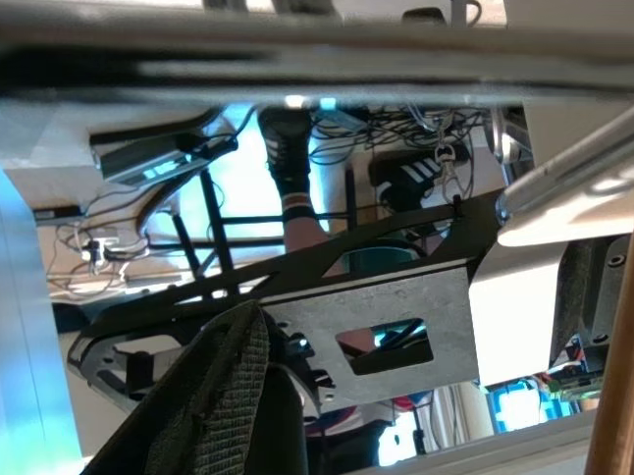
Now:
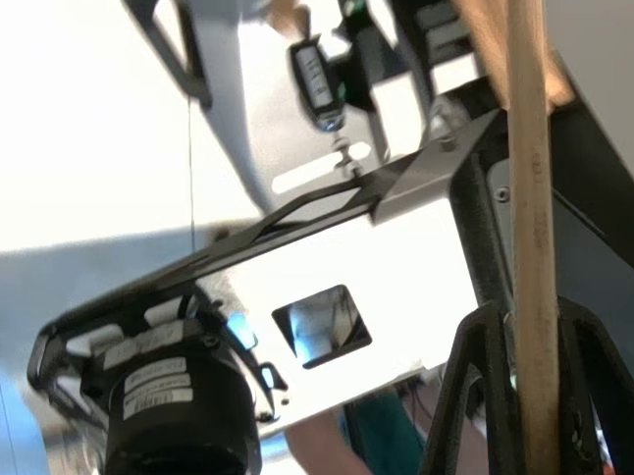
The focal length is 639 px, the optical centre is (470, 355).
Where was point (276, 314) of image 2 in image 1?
[340, 335]
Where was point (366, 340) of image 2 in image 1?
[428, 357]
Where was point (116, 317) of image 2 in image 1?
[170, 329]
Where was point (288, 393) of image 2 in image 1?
[333, 390]
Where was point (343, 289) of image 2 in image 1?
[418, 320]
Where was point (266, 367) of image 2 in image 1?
[319, 374]
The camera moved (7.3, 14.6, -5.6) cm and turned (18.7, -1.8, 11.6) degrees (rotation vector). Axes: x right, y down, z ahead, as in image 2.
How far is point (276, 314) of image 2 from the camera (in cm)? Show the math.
Match in image 1: (340, 335)
Lens distortion: small
Corrected for the turn = (340, 335) rotated by (-18.7, 1.8, -11.6) degrees = (375, 574)
Parallax in y = 574 - 314 = 260 px
Pixels from centre = 574 - 355 = 219 px
Depth = (focal length × move down - pixels from centre × move ahead) / parallax = (639 × 14.6 - 219 × (-5.6)) / 260 = (9329.4 - (-1226.4)) / 260 = 10555.8 / 260 = 40.6 cm
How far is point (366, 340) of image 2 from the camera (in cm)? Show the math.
Match in image 1: (428, 357)
Lens distortion: small
Corrected for the turn = (428, 357) rotated by (-18.7, 1.8, -11.6) degrees = (470, 579)
Parallax in y = 579 - 340 = 239 px
Pixels from centre = 579 - 355 = 224 px
Depth = (focal length × move down - pixels from centre × move ahead) / parallax = (639 × 14.6 - 224 × (-5.6)) / 239 = (9329.4 - (-1254.4)) / 239 = 10583.8 / 239 = 44.3 cm
